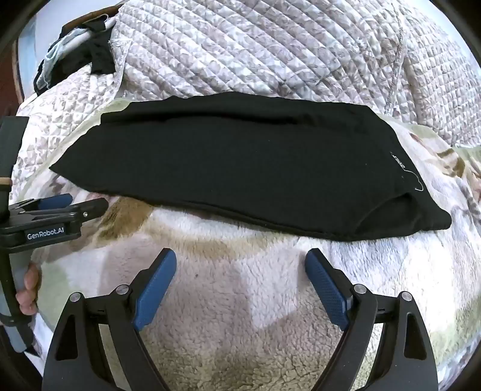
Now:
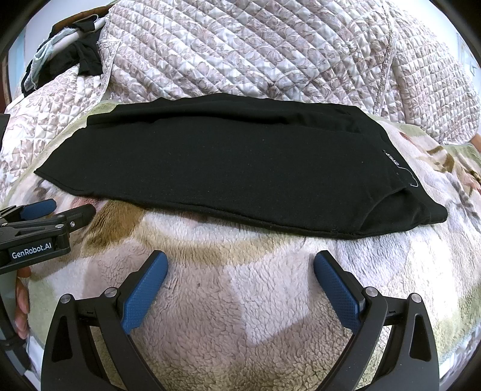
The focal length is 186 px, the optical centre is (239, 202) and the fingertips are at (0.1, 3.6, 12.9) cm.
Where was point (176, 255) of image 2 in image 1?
[179, 247]
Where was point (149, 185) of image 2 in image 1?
[158, 183]
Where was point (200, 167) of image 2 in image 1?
[207, 167]
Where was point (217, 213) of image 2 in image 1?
[218, 211]
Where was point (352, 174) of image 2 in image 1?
[354, 177]
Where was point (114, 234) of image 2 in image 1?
[125, 228]
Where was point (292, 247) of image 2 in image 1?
[285, 245]
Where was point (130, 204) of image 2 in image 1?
[140, 200]
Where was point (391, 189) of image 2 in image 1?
[393, 193]
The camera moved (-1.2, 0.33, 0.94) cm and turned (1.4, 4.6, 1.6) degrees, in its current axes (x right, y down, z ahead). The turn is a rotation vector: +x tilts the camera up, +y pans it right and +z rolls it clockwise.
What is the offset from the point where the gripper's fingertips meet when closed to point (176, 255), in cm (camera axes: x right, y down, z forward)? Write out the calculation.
Match in image 1: (179, 247)
Lens distortion: small
Corrected for the turn = (179, 247) rotated by (-1.4, -4.6, -1.6) degrees = (163, 255)
Parallax in x = 163 - 176 = -13 px
Pixels from centre = 163 - 239 = -76 px
Depth = (focal length * move right - pixels from centre * move ahead) / parallax = (186 * (-1.2) - (-76) * 0.94) / (-13) = (-223.2 - (-71.44)) / (-13) = -151.76 / (-13) = 11.7 cm
Right of the camera: about -4.3 cm
Down from the camera: about 3.6 cm
From the fingertips = (right, down, depth) - fingertips = (-4.3, 3.6, 11.7) - (0.1, 3.6, 12.9) = (-4.4, 0.0, -1.2) cm
Between the fingers? maybe
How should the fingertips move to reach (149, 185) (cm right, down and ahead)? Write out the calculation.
Match in image 1: (158, 183)
Lens distortion: too large to triangulate
Estimated depth: about 14.9 cm
Right of the camera: about -7.8 cm
Down from the camera: about -1.5 cm
From the fingertips = (right, down, depth) - fingertips = (-7.8, -1.5, 14.9) - (0.1, 3.6, 12.9) = (-7.9, -5.1, 2.0) cm
Between the fingers? no
